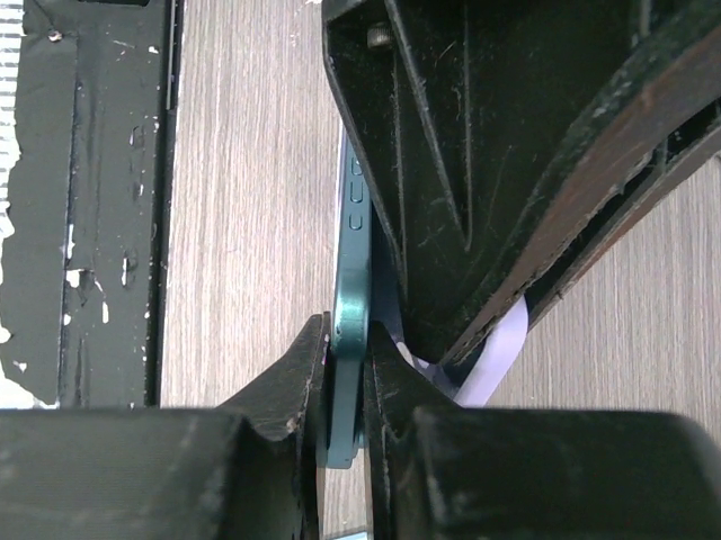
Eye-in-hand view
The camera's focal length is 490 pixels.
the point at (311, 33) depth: 36.5 cm
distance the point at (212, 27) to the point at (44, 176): 16.3 cm
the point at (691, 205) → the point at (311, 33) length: 31.8 cm
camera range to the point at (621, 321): 36.5 cm
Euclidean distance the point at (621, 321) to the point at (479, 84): 33.8 cm
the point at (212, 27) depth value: 36.1 cm
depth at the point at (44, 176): 34.4 cm
